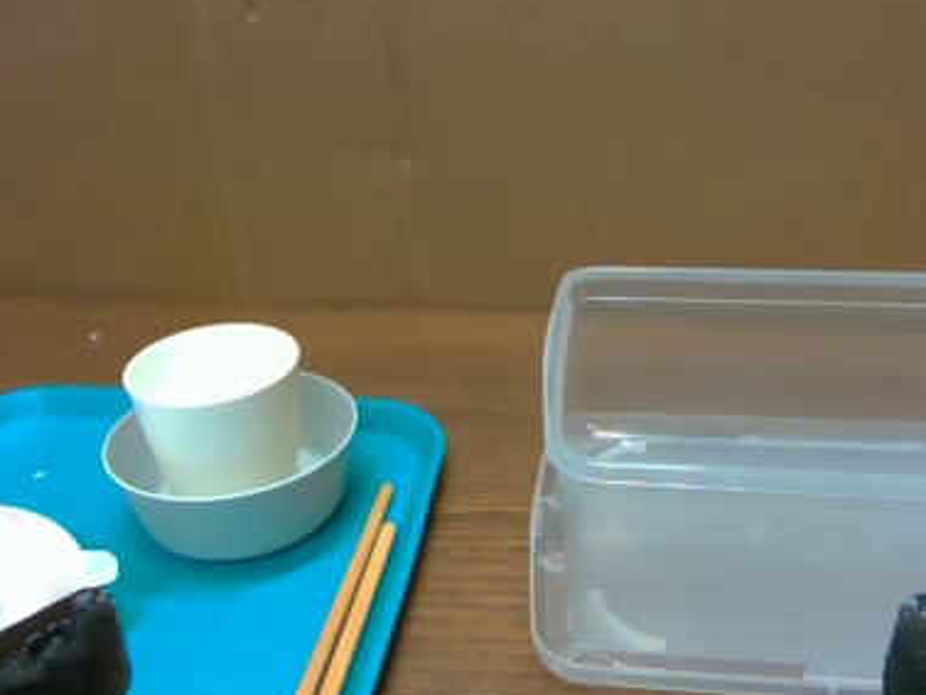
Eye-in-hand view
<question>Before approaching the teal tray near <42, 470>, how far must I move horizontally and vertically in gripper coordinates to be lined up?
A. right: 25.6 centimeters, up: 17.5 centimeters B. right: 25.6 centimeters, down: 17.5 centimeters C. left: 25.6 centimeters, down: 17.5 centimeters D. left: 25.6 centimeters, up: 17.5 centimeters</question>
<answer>C. left: 25.6 centimeters, down: 17.5 centimeters</answer>
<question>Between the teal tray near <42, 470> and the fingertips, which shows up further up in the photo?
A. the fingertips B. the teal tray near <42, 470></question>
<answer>B. the teal tray near <42, 470></answer>
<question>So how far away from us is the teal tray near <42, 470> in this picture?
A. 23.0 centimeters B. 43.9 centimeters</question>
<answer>B. 43.9 centimeters</answer>
